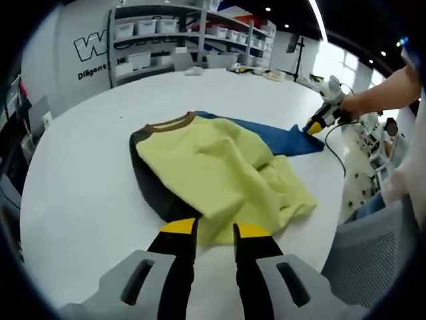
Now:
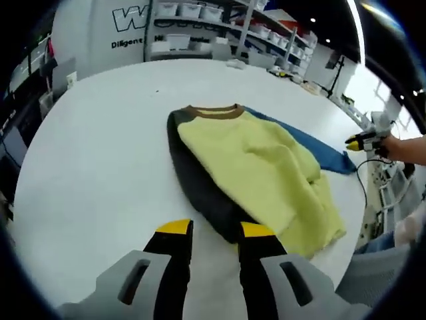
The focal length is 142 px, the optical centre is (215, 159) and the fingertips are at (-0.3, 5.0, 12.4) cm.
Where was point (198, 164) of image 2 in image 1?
[154, 175]
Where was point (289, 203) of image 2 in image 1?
[237, 189]
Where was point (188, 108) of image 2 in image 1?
[145, 127]
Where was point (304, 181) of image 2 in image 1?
[247, 166]
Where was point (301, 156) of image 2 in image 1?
[246, 144]
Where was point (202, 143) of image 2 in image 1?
[156, 156]
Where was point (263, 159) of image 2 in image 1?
[212, 155]
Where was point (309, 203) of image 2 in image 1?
[254, 185]
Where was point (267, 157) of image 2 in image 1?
[215, 153]
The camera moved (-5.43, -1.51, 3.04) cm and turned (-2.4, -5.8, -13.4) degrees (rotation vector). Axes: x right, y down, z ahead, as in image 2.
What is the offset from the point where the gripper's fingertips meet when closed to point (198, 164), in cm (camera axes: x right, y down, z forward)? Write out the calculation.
Match in image 1: (154, 175)
Lens distortion: too large to triangulate
Depth ≈ 18.6 cm
Right of the camera = (x − centre x) × depth ÷ focal length = (198 − 215) × 18.6 ÷ 142 = -2.2 cm
Down from the camera = (y − centre y) × depth ÷ focal length = (164 − 159) × 18.6 ÷ 142 = 0.7 cm
From the fingertips = (right, down, depth) − fingertips = (-2.2, 0.7, 18.6) − (-0.3, 5.0, 12.4) = (-1.9, -4.3, 6.2) cm
Between the fingers? no
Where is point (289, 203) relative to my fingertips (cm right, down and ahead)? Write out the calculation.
Match in image 1: (237, 189)
Lens distortion: too large to triangulate
Depth ≈ 15.2 cm
Right of the camera ≈ 9.1 cm
Down from the camera ≈ 5.4 cm
From the fingertips = (right, down, depth) − fingertips = (9.1, 5.4, 15.2) − (-0.3, 5.0, 12.4) = (9.4, 0.4, 2.8) cm
Between the fingers? no
